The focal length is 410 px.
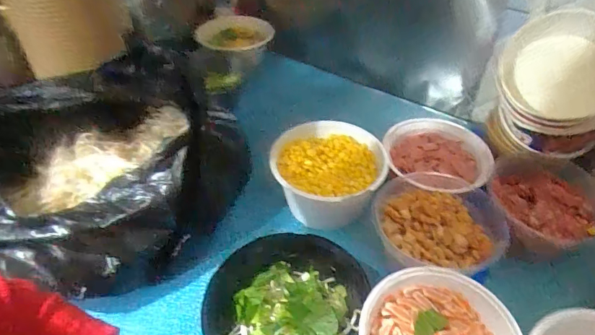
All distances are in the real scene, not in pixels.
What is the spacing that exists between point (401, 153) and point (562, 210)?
25.5cm

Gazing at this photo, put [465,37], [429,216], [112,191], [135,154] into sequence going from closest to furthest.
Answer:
[112,191] < [429,216] < [135,154] < [465,37]

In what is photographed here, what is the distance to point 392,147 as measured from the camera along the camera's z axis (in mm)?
702

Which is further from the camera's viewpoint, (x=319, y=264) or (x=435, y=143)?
(x=435, y=143)

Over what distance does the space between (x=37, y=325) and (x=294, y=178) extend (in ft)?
1.240

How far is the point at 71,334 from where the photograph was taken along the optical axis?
0.288 m

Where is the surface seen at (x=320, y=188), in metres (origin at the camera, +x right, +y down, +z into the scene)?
(0.035, 0.030, 0.585)

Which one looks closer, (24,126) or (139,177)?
(139,177)

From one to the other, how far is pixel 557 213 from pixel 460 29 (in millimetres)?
477

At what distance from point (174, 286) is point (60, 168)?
0.253 meters

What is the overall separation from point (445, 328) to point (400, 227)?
14.2 cm

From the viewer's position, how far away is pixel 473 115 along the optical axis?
0.855 metres

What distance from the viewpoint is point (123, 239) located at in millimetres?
508

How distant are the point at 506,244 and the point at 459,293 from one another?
10.5 cm

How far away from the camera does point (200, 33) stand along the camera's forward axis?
101.4 cm

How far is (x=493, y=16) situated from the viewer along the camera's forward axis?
2.602ft

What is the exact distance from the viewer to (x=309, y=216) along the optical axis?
0.658 metres

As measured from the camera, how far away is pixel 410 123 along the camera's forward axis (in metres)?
0.732

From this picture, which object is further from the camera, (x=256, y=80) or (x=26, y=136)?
(x=256, y=80)

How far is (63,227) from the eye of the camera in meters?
0.474

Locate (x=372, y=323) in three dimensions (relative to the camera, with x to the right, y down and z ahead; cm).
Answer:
(8.4, 17.2, 45.4)

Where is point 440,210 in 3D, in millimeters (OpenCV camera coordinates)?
(199, 59, 562)

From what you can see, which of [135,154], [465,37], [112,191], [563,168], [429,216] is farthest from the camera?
[465,37]
